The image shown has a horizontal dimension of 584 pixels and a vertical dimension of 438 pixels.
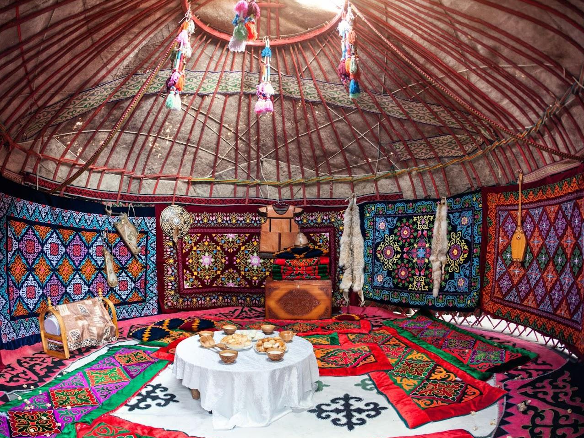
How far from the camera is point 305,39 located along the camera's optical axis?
4.62m

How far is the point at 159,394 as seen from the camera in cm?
358

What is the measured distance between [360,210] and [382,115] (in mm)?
1482

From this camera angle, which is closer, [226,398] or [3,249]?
[226,398]

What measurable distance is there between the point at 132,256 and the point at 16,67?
9.87 ft

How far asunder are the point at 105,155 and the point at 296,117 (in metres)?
2.47

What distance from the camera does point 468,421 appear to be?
320 centimetres

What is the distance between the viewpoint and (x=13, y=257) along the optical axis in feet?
15.2

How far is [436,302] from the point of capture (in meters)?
5.92

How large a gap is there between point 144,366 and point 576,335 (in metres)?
3.64

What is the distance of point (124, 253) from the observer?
6.06m

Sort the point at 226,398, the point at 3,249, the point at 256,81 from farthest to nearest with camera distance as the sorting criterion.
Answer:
1. the point at 256,81
2. the point at 3,249
3. the point at 226,398

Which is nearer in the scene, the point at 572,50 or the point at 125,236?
the point at 572,50

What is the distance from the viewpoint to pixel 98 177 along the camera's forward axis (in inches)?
232

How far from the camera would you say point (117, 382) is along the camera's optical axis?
3.74m

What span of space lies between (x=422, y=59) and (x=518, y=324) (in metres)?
2.80

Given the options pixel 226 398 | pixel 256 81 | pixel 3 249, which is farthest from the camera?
pixel 256 81

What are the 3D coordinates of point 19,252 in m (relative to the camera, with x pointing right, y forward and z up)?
(-2.80, 4.72, -0.34)

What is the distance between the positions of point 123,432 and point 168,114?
3908 millimetres

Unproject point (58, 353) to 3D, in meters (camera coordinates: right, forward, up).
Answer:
(-2.25, 4.46, -1.29)

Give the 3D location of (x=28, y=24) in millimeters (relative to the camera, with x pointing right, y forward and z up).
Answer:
(-1960, 3370, 1441)

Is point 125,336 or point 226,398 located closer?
point 226,398

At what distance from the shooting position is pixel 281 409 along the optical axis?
130 inches
